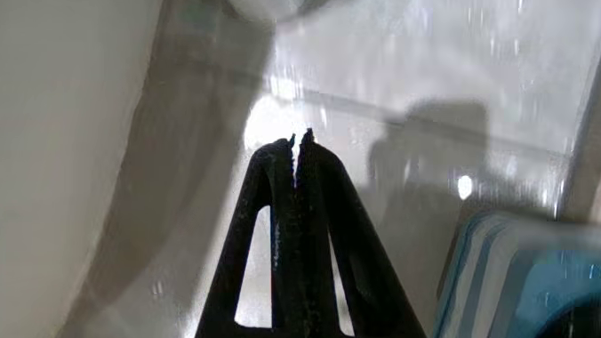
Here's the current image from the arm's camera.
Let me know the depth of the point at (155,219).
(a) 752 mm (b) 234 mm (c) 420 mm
(c)
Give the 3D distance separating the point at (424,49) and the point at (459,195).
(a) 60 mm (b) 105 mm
(b)
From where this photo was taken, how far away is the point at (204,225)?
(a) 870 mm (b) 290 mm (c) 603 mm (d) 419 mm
(d)
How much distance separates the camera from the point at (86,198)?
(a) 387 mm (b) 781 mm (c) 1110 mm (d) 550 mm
(a)
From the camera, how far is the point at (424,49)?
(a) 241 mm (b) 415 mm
(b)
